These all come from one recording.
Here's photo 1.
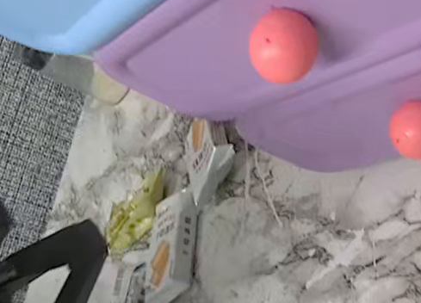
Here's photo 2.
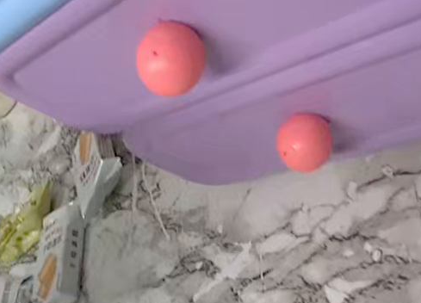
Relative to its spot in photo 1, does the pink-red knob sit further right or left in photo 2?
left
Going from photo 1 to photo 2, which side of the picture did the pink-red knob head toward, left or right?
left
